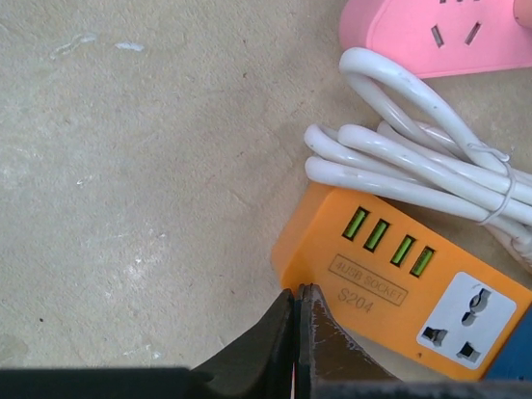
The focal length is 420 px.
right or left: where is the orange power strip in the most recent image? right
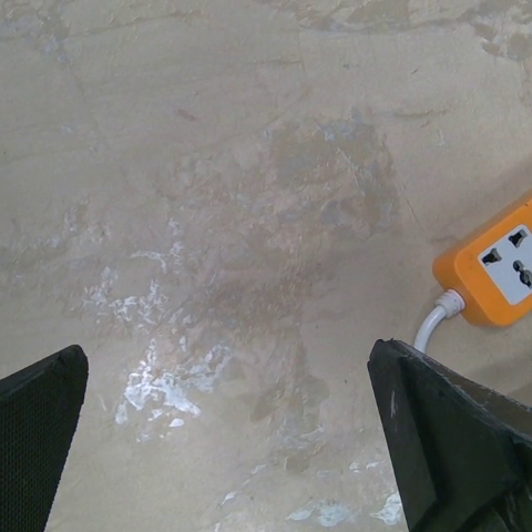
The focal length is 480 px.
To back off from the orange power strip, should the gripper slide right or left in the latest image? left
